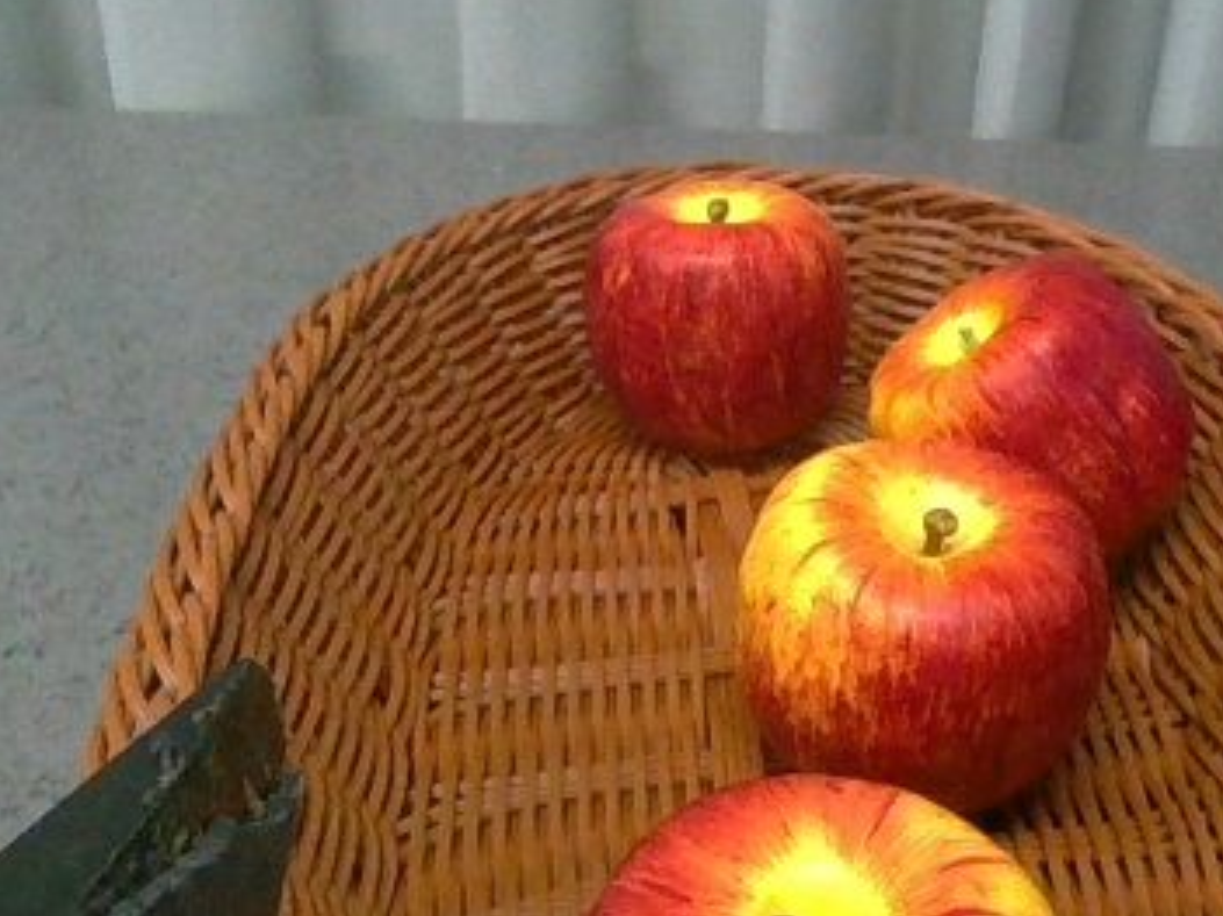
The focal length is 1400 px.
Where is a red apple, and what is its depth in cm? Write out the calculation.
Pixel: (719, 273)
Edges: (714, 179), (714, 451)
Span in pixels = 451 - 179 = 272 px
True span ≈ 7.2 cm
Distance from the camera = focal length · true span / span in pixels = 1400 · 7.2 / 272 = 37.1 cm
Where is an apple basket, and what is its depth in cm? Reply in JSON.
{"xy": [479, 586], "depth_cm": 33.4}
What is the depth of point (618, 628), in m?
0.322
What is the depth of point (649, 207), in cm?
36.1
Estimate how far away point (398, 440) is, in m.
0.347
